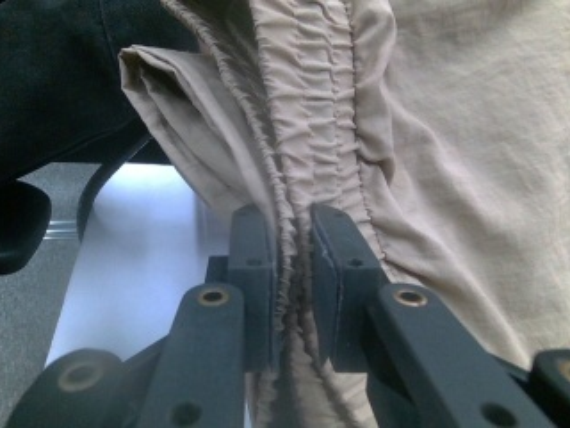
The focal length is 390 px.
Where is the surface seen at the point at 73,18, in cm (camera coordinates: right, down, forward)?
(-12.6, -11.7, 22.0)

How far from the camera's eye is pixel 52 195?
1.295 metres

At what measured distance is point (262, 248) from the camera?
0.085 meters

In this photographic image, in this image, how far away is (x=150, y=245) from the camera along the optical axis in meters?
0.297

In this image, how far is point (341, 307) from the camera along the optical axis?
80mm

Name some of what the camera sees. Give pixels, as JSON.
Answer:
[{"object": "garment", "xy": [481, 152]}, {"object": "band", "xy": [291, 259]}]

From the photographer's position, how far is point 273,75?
0.110 meters

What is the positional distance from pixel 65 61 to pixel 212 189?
0.541 feet

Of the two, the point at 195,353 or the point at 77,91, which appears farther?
the point at 77,91

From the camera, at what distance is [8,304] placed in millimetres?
953

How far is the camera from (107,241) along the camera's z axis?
291 millimetres

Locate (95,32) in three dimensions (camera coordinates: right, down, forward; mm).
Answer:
(-114, -109, 223)

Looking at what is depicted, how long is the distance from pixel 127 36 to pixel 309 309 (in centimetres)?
20.7

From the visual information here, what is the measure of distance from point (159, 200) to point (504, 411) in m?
0.324

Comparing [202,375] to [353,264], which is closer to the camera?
[202,375]

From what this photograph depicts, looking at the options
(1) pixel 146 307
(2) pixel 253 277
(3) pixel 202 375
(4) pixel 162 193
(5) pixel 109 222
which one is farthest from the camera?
(4) pixel 162 193

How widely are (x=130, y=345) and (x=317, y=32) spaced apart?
204mm

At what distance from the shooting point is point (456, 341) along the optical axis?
63mm
